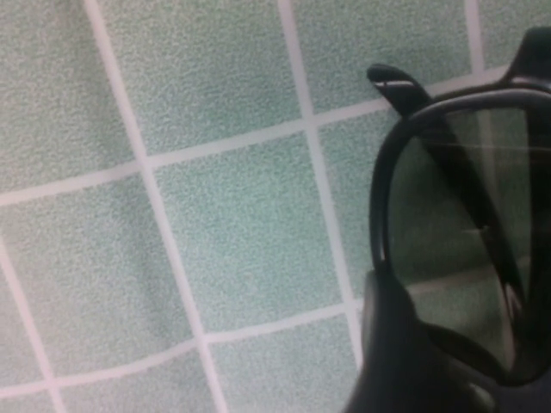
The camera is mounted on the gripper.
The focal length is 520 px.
Camera distance of the tinted lens?
Answer: Around 0.129 m
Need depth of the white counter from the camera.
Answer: No white counter visible
What's the z-distance of pixel [111, 135] from the camera?
Answer: Around 0.116 m
Checking: how far is pixel [234, 286] from my camera right now?
Answer: Around 0.129 m
